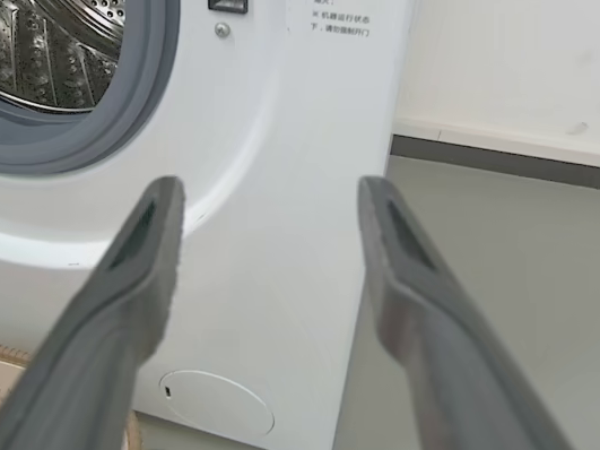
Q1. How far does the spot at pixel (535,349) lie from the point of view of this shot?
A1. The distance from the camera to the spot at pixel (535,349) is 71.9 cm.

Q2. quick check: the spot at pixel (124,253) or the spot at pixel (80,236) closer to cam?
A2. Between the spot at pixel (124,253) and the spot at pixel (80,236), the one that comes first in depth is the spot at pixel (124,253).

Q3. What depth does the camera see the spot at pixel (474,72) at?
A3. Relative to the camera, the spot at pixel (474,72) sits at a depth of 88.1 cm.

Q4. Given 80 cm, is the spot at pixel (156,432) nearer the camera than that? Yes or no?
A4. Yes

